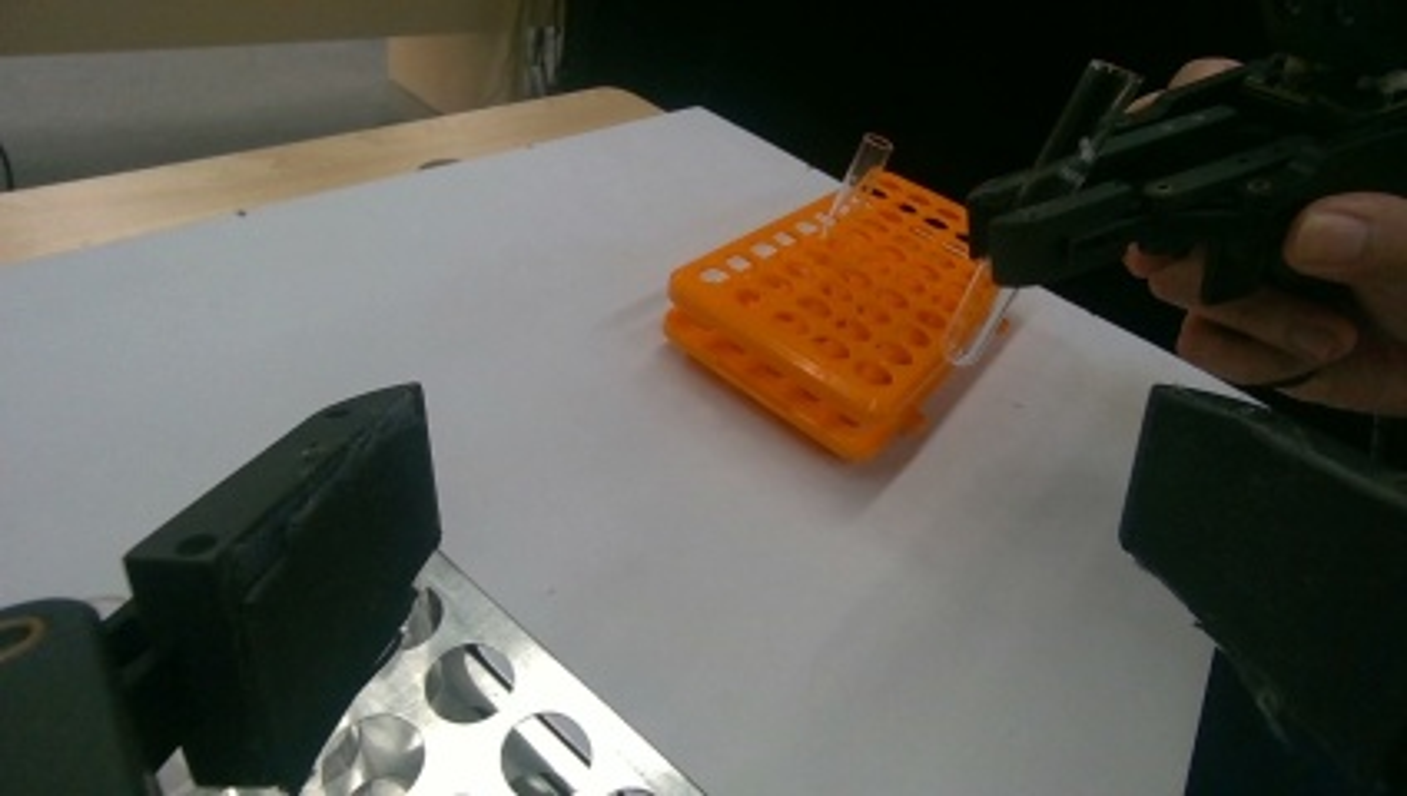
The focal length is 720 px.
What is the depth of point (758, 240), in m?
0.39
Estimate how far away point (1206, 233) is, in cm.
20.3
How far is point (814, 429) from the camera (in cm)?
33.0
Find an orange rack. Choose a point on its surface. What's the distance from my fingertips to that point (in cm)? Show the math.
Where the fingertips would meet: pixel (764, 445), depth ≈ 11.4 cm
Orange rack: pixel (814, 310), depth ≈ 35.8 cm
Forward = object depth - fingertip depth = 35.8 - 11.4 = 24.4 cm
Right of the fingertips ≈ 4.6 cm
Down from the fingertips ≈ -5.1 cm
Straight-line distance = sqrt(forward^2 + right^2 + down^2) = sqrt(24.4^2 + 4.6^2 + (-5.1)^2) = 25.3 cm
